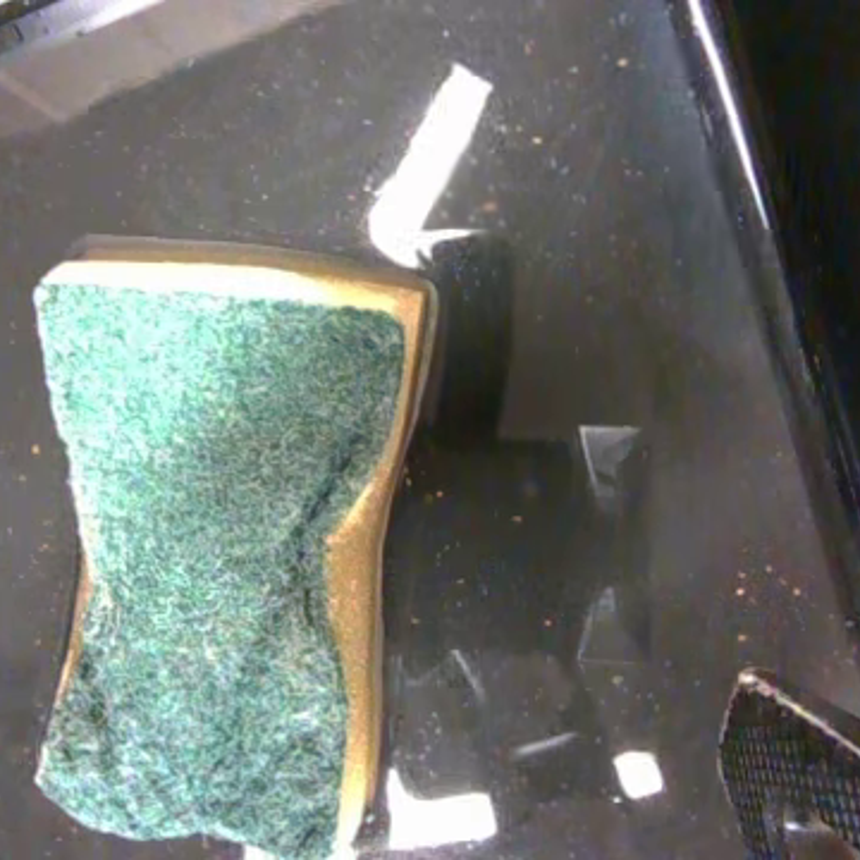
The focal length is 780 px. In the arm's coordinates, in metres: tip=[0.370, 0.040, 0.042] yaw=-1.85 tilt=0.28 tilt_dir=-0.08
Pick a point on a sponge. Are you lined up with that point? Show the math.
Sponge: pixel (228, 550)
Spot straight below the gripper: (358, 623)
Gap right in the image ≈ -0.020 m
Gap up in the image ≈ 0.013 m
Image right, in the arm's axes = (cos(yaw), sin(yaw)) = (cos(-1.85), sin(-1.85)) = (-0.276, -0.961)
Image up, in the arm's axes = (-sin(yaw), cos(yaw)) = (0.961, -0.276)
Move = gap right × image right + gap up × image up = -0.020 × (-0.276, -0.961) + 0.013 × (0.961, -0.276) = (0.018, 0.016) m
New position = tip + move = (0.370, 0.040) + (0.018, 0.016) = (0.388, 0.056) m
Length of the move = √(0.018² + 0.016²) = 0.024 m
Lined up (within 0.02 m)? 0.024 ≥ 0.02, so no
